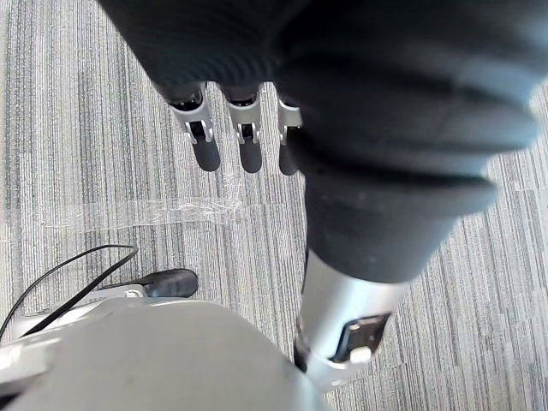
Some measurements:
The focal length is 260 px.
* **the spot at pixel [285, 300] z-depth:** 62.4 cm
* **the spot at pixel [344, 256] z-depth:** 6.5 cm
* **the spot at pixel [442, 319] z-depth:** 79.4 cm
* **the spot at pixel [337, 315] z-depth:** 7.7 cm
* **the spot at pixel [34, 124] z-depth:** 50.9 cm
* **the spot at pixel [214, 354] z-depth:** 8.3 cm
